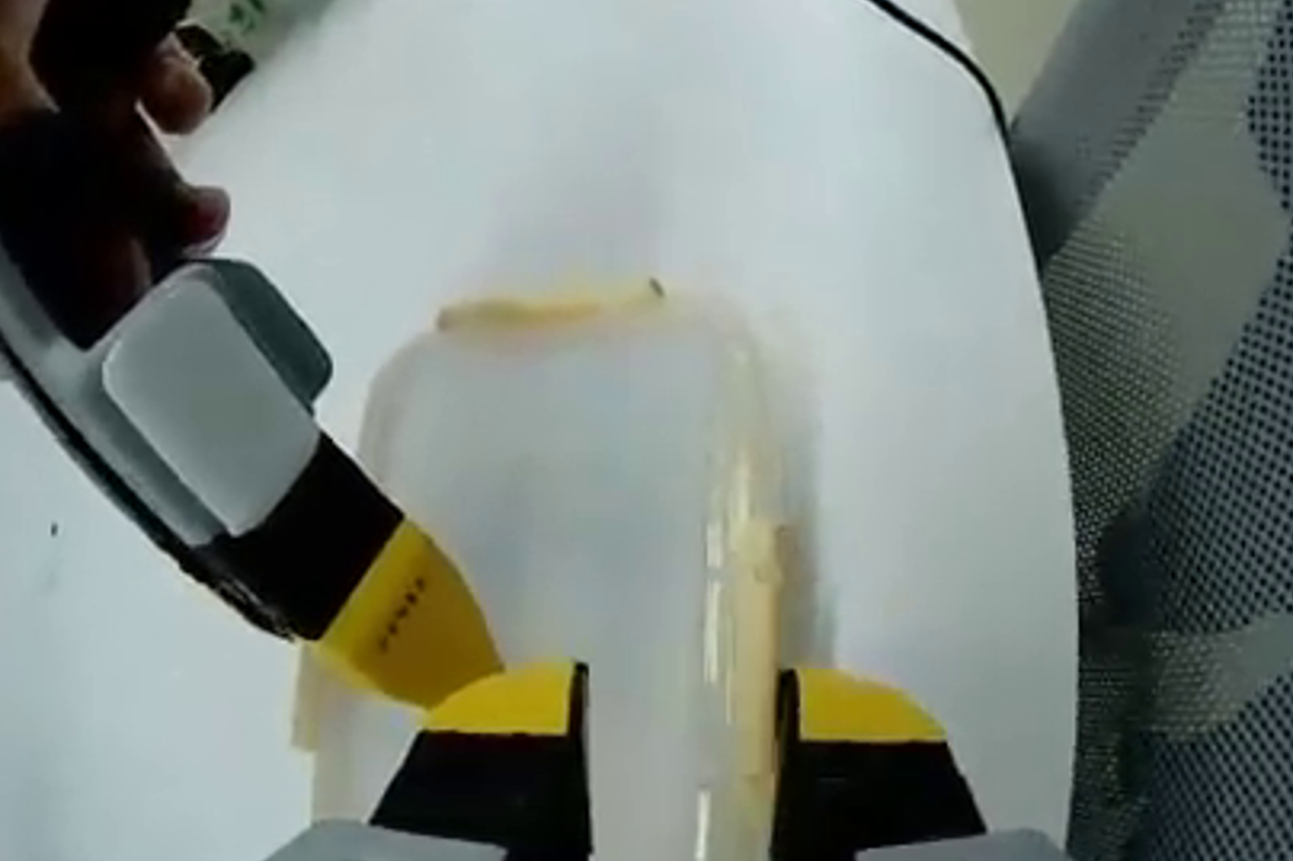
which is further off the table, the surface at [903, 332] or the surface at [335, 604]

The surface at [335, 604].

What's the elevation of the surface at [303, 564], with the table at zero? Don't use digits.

Thirteen centimetres.

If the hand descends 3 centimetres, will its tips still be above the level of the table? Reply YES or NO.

YES.

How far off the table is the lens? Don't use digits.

Twenty centimetres.

